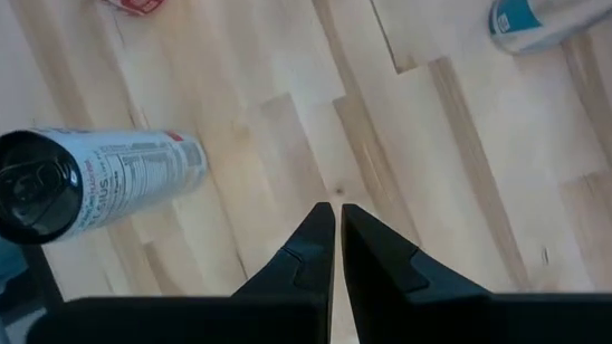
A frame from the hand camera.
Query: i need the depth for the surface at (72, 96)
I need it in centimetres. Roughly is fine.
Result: It's roughly 32 centimetres from the lens.
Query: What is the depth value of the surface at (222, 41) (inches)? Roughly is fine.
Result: Depth: 12 inches.
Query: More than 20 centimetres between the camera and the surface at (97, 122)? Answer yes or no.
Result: yes
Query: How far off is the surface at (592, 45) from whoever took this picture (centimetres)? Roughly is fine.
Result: It's roughly 27 centimetres from the lens.
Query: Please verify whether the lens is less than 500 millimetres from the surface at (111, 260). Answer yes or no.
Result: yes
